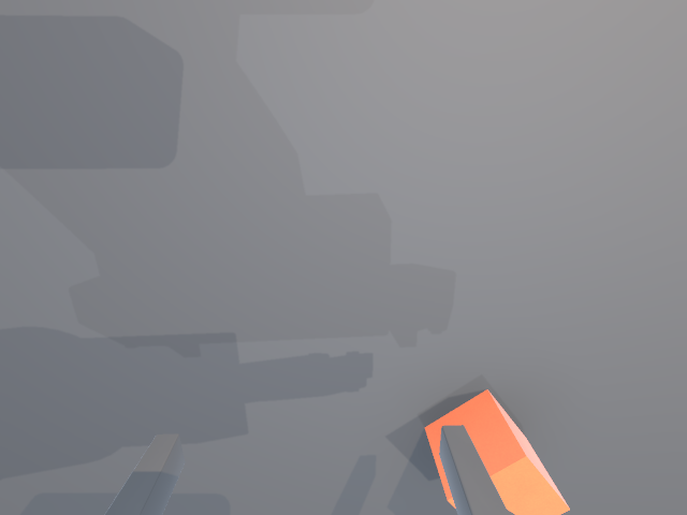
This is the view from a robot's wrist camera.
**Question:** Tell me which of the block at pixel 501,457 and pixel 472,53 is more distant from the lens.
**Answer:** the block at pixel 501,457

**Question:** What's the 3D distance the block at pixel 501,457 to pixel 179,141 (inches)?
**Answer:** roughly 6.4 inches

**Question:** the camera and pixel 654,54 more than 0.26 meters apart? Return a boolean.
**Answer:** false

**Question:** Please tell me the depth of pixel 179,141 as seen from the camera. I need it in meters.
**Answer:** roughly 0.130 meters

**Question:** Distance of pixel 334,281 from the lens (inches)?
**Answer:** roughly 6.0 inches

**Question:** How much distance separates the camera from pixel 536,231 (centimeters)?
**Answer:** roughly 14.7 centimeters

